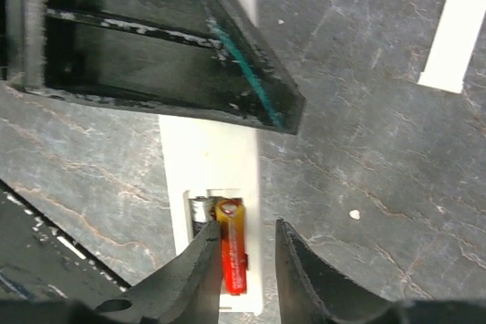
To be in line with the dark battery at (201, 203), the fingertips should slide 2 cm left.
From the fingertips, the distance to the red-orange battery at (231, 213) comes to 1 cm.
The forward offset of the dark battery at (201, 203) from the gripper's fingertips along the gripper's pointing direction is 1 cm.
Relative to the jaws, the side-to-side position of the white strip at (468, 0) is 13 cm right.
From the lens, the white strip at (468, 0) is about 23 cm away.
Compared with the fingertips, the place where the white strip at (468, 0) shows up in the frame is higher.
